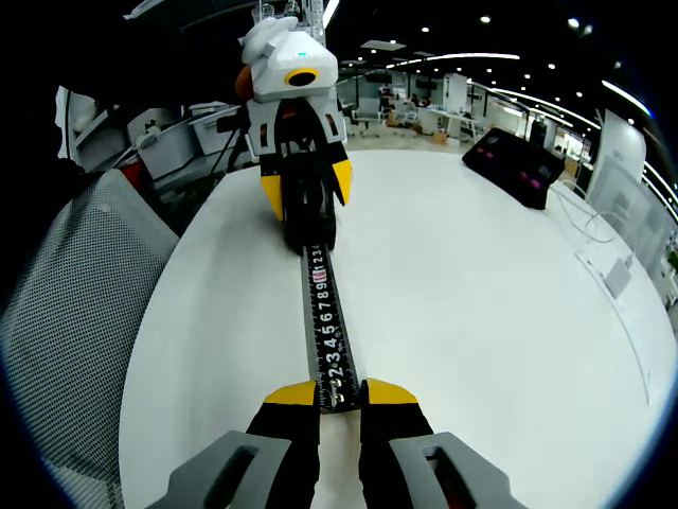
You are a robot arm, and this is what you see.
Question: Which one is closer up, the blade at pixel (324, 319) or the case at pixel (310, 211)?
Answer: the blade

Question: Let me know the depth of the surface at (367, 135). In inches, please. Roughly is fine.
Answer: 133 inches

Question: Compute the depth of the surface at (367, 214) in camera coordinates. In inches, please. Roughly is fine.
Answer: 10 inches

Question: what depth is the surface at (324, 194) at
In inches, please. Roughly is fine.
Answer: 8 inches

